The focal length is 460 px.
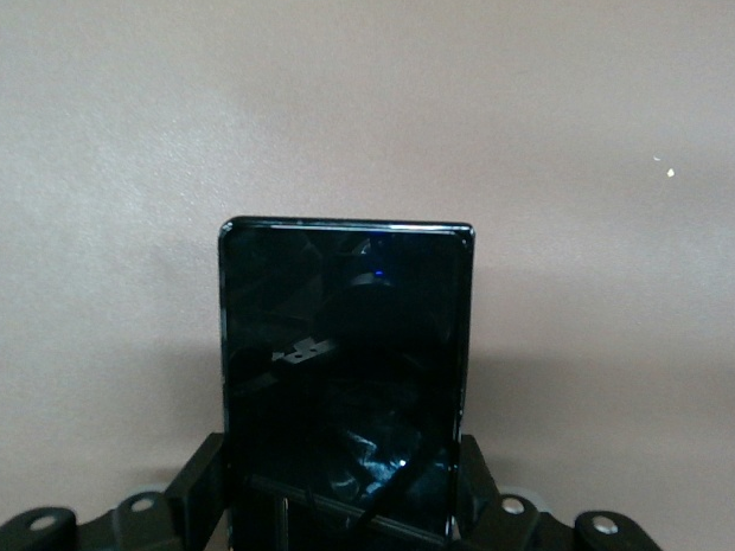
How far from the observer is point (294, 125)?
0.167 metres

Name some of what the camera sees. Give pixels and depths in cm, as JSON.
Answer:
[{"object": "long black phone", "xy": [347, 370], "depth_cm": 12.7}]

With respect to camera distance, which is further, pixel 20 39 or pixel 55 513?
pixel 20 39

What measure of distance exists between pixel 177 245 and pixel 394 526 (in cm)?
11.4

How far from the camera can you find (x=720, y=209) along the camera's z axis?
0.202m

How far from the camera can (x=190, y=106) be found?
0.160m

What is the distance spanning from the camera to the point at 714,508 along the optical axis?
19.7 cm

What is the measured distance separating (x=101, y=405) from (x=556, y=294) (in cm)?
17.2

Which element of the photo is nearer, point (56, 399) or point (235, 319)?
point (235, 319)

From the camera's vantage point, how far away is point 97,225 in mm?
153

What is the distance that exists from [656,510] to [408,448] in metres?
0.137

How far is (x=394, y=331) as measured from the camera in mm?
125

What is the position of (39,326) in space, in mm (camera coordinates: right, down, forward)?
(-107, 17, 149)

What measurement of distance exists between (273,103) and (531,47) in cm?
10.8

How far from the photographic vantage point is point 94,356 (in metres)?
0.151

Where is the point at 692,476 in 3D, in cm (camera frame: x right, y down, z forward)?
(14.1, 8.7, 19.6)

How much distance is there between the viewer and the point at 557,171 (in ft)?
0.614

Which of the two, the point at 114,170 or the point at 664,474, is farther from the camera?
the point at 664,474
